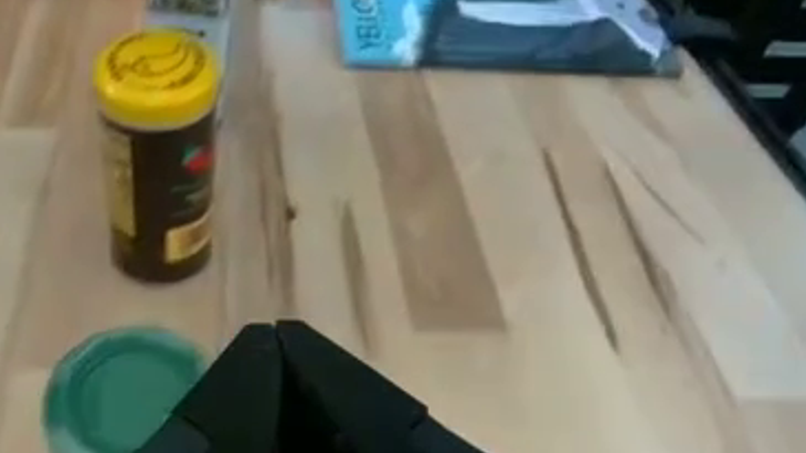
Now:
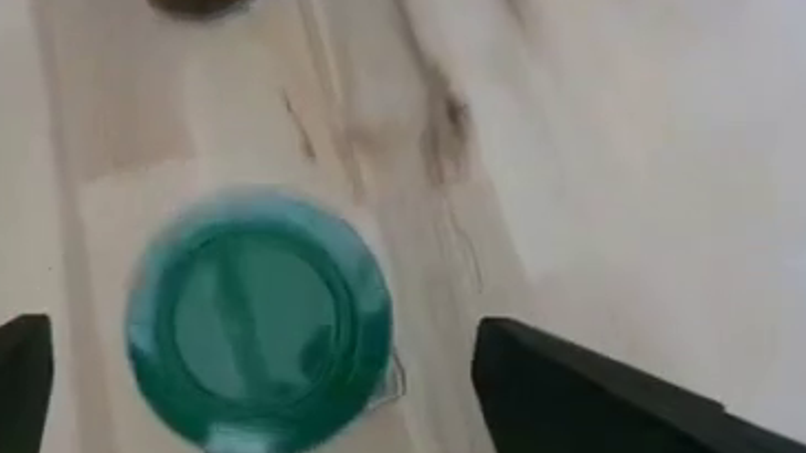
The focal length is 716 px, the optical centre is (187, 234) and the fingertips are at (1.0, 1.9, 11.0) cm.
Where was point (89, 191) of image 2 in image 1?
[20, 375]
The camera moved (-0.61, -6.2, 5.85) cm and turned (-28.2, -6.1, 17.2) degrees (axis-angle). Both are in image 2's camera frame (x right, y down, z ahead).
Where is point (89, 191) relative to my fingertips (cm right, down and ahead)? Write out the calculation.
Match in image 1: (20, 375)
Lens distortion: small
Without the rotation = (20, 375) rotated by (28.2, 6.1, -17.2) degrees = (93, 53)
Parallax in y = 53 - 191 = -138 px
Pixels from centre = 53 - 234 = -181 px
Depth = (focal length × move down - pixels from centre × move ahead) / parallax = (716 × (-6.2) - (-181) × 5.85) / (-138) = (-4439.2 - (-1058.85)) / (-138) = -3380.35 / (-138) = 24.5 cm
Right of the camera = (x - centre x) × depth / focal length = (89 - 187) × 24.5 / 716 = -3.4 cm
Down from the camera = (y - centre y) × depth / focal length = (191 - 234) × 24.5 / 716 = -1.5 cm
From the fingertips = (right, down, depth) - fingertips = (-3.4, -1.5, 24.5) - (1.0, 1.9, 11.0) = (-4.4, -3.4, 13.5) cm
Would closing now pinch that exact spot? no
